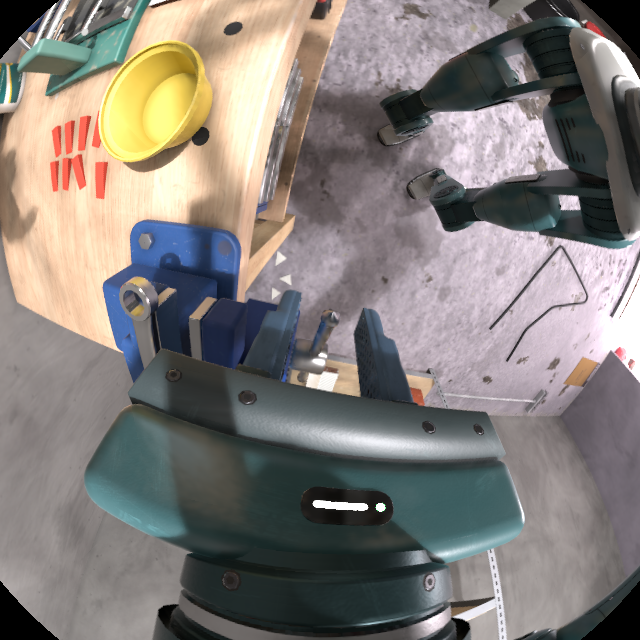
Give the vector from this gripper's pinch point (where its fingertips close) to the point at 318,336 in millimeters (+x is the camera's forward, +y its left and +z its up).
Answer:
(21, 7, -16)

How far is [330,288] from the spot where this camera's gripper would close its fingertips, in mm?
1050

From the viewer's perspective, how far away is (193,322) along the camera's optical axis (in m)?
0.112

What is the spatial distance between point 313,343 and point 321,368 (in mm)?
32

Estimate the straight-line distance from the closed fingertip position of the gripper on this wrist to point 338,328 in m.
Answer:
1.160

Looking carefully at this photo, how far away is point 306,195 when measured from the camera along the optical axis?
38.07 inches

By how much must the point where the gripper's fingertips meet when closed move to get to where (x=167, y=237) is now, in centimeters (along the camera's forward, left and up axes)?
(4.5, 15.1, 7.5)

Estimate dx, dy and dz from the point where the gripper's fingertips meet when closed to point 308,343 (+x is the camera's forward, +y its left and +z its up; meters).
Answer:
(0.060, 0.015, -0.024)

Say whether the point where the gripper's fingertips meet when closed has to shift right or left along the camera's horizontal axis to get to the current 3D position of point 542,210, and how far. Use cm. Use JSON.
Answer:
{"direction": "right", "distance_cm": 38.9}

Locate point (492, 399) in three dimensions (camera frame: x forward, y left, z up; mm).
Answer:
(1556, -1352, -623)

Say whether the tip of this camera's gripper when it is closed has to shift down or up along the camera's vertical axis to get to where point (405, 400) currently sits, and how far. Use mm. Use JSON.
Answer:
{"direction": "down", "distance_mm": 35}

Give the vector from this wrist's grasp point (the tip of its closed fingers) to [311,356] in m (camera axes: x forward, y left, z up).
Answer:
(0.054, 0.013, -0.035)

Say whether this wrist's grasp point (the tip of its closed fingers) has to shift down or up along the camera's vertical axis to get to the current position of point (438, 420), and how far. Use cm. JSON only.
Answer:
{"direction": "down", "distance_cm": 3.4}

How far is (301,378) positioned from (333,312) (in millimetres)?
147

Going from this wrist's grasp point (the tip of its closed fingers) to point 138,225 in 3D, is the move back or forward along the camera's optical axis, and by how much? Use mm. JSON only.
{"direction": "forward", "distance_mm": 37}

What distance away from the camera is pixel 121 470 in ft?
0.100

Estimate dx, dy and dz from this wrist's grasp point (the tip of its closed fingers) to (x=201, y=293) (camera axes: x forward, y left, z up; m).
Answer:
(0.040, 0.105, 0.018)

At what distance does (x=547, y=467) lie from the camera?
1.228 m

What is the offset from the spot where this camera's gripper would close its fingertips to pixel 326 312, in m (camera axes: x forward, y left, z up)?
(-0.001, 0.002, 0.001)
